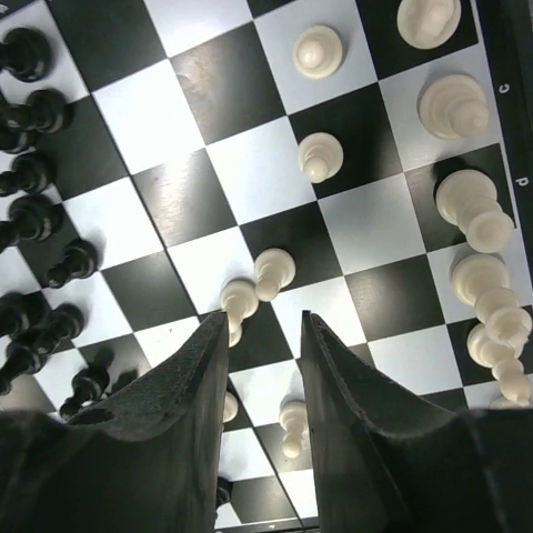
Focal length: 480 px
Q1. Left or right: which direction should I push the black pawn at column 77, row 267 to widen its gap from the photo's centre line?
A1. Left.

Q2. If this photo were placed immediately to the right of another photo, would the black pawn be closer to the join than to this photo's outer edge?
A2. Yes.

